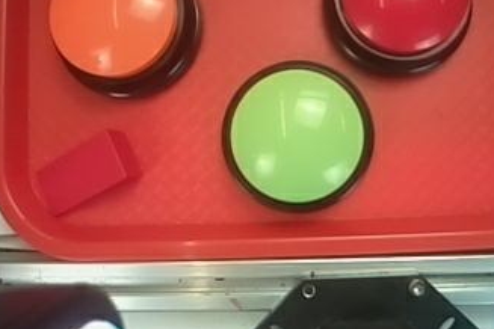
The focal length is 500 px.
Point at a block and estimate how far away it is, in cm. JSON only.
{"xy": [95, 166], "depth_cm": 27.3}
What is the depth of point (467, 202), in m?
0.283
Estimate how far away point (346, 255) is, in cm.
28.0
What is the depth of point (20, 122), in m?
0.286
